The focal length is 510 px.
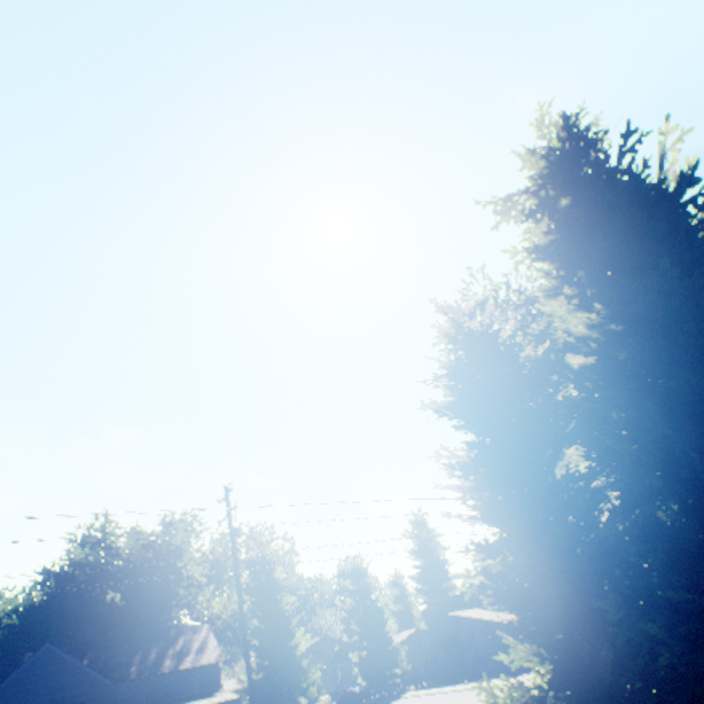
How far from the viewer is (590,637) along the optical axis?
10.3 m

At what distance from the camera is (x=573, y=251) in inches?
430

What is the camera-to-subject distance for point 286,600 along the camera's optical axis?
147 ft

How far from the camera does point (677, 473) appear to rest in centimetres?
847

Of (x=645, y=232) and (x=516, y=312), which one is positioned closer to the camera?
(x=645, y=232)

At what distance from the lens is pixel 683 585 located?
842 cm

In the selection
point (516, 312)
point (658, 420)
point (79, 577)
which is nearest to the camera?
point (658, 420)

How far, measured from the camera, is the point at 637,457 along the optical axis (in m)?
7.95

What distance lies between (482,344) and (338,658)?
3002 inches

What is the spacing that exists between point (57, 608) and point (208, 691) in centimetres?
2261

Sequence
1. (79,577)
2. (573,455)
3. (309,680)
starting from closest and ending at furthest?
1. (573,455)
2. (309,680)
3. (79,577)

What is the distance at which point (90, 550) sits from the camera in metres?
65.0

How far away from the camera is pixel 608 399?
9.83 metres

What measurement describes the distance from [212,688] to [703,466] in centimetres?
5250

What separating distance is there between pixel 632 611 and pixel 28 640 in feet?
220

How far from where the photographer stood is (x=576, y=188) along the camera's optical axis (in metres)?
11.2

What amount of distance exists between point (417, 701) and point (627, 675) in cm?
3972

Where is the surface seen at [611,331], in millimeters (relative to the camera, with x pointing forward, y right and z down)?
(9384, 4605, -285)

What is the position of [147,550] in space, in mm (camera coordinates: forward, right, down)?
(65538, -27566, 26883)

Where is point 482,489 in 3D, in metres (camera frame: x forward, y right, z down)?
(11.99, 3.11, 3.33)

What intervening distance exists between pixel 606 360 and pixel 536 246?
10.8 feet

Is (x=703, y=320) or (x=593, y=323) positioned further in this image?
(x=593, y=323)

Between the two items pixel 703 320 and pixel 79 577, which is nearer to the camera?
pixel 703 320
